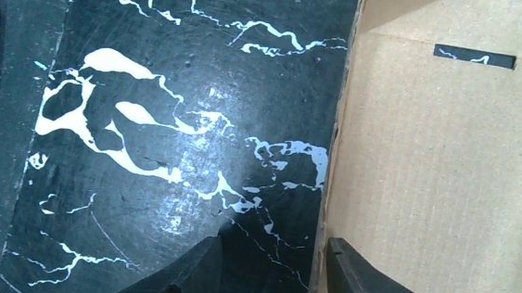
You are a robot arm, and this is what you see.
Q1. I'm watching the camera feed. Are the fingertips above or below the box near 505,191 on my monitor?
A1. Below

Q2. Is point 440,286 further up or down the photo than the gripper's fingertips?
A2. Down

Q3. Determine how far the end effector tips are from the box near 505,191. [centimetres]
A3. About 9.1 cm

